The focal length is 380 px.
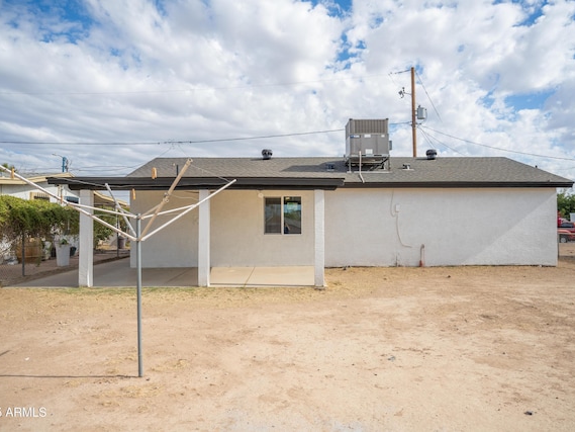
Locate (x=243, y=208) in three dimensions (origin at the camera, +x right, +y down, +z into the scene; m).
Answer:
(-1.45, -0.23, 12.58)

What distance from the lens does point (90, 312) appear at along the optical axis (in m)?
7.00

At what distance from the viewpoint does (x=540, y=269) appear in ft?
39.7

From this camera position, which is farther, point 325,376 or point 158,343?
point 158,343

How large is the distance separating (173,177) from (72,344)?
17.6 ft

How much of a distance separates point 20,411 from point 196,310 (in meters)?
3.79

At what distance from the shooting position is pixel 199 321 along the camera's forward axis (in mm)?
6387

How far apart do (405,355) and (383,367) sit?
0.52 metres

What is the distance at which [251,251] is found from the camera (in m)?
12.6

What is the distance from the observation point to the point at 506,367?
14.0ft

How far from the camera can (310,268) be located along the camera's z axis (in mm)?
12126

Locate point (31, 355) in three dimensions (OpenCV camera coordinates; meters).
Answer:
(-3.17, 1.73, 4.81)

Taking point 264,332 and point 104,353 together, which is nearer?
point 104,353

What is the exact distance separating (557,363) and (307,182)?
6.07m

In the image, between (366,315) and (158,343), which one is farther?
(366,315)

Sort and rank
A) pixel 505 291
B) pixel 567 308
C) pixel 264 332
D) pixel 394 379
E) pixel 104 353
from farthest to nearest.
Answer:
pixel 505 291, pixel 567 308, pixel 264 332, pixel 104 353, pixel 394 379

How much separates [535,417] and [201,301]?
237 inches

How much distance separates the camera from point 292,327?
6.01 m

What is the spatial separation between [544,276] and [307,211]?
7.22m

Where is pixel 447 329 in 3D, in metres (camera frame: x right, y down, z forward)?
(2.45, 1.74, 5.79)

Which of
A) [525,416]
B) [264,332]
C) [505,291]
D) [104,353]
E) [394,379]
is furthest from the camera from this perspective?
[505,291]

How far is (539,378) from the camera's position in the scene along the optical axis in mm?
3976

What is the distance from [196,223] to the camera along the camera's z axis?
12596 mm
